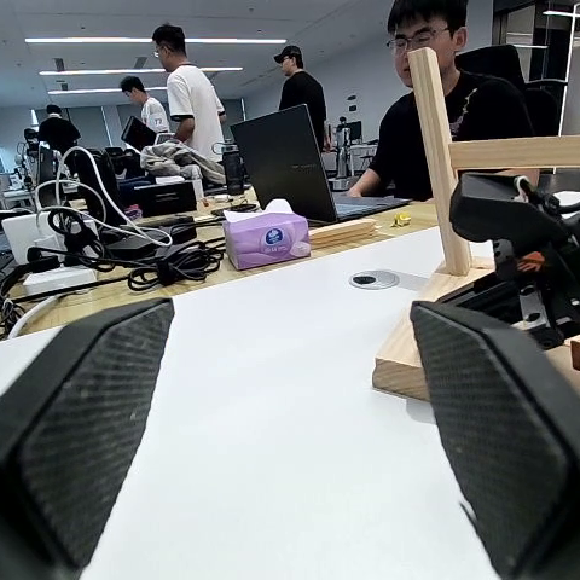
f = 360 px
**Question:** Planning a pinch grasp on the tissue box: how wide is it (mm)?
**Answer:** 127 millimeters

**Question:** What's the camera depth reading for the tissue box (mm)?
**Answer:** 552 millimeters

